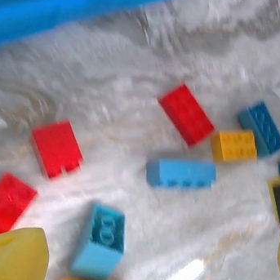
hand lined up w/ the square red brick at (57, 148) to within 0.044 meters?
no

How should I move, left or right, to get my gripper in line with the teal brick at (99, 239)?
left

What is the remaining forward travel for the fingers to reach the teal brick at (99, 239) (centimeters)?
12.7 centimeters

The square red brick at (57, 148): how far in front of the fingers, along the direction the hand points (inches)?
6.4 inches

